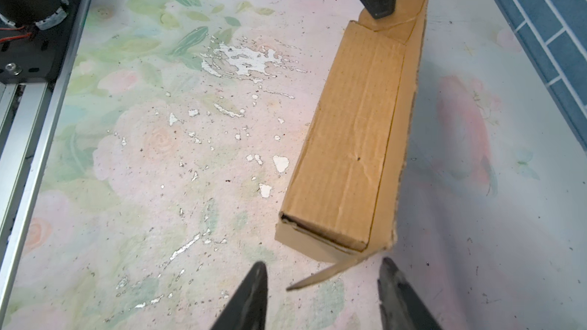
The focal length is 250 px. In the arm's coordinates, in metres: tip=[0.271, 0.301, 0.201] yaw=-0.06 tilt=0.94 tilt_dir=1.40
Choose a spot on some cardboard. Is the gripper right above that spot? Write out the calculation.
Cardboard: at (336, 223)
Spot straight below the gripper: (287, 267)
Offset right in the image ≈ 0.015 m
Offset up in the image ≈ 0.020 m
Image right, in the arm's axes = (cos(yaw), sin(yaw)) = (cos(-0.06), sin(-0.06)) = (0.998, -0.060)
Image up, in the arm's axes = (-sin(yaw), cos(yaw)) = (0.060, 0.998)
Move = offset right · image right + offset up · image up = 0.015 · (0.998, -0.060) + 0.020 · (0.060, 0.998) = (0.016, 0.019) m
New position = tip + move = (0.271, 0.301) + (0.016, 0.019) = (0.287, 0.320) m
Distance to move = √(0.016² + 0.019²) = 0.025 m
Lined up (within 0.02 m)? 0.025 ≥ 0.02, so no
